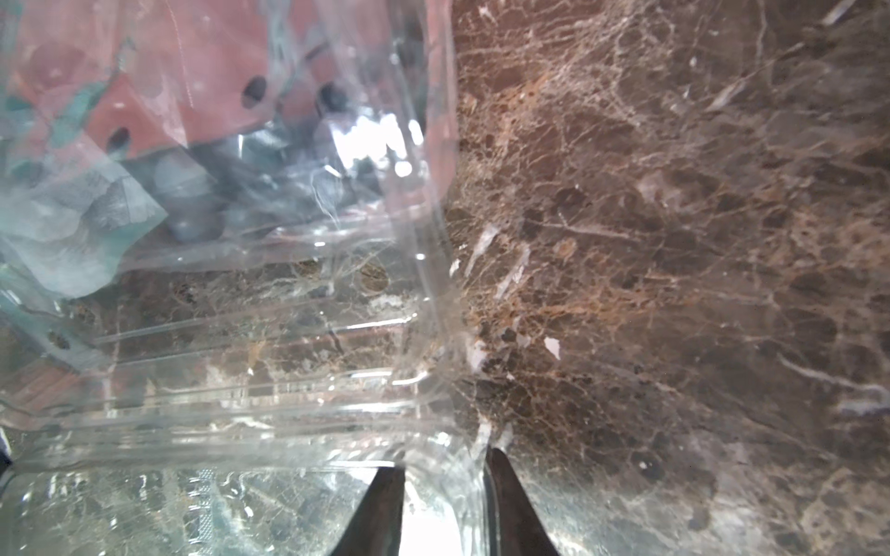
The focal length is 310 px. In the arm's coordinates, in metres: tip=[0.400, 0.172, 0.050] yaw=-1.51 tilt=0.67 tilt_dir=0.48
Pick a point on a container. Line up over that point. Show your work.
Container: at (273, 354)
Where the gripper would land: (468, 430)
Gap right in the picture: about -0.103 m
Gap up in the picture: about 0.026 m
Picture right, in the arm's axes = (cos(yaw), sin(yaw)) = (cos(-1.51), sin(-1.51)) = (0.061, -0.998)
Picture up, in the arm's axes = (-sin(yaw), cos(yaw)) = (0.998, 0.061)
Move = gap right * picture right + gap up * picture up = -0.103 * (0.061, -0.998) + 0.026 * (0.998, 0.061) = (0.020, 0.104) m
Goal = tip + move = (0.400, 0.172) + (0.020, 0.104) = (0.420, 0.276) m
Distance to move = sqrt(0.020^2 + 0.104^2) = 0.106 m
Lined up before moving (within 0.02 m)? 0.106 >= 0.02, so no
